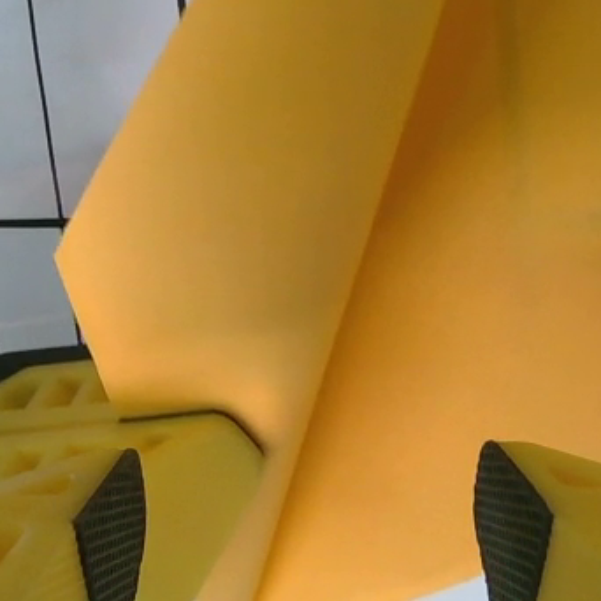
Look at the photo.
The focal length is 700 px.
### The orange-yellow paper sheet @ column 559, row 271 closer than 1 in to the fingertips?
No.

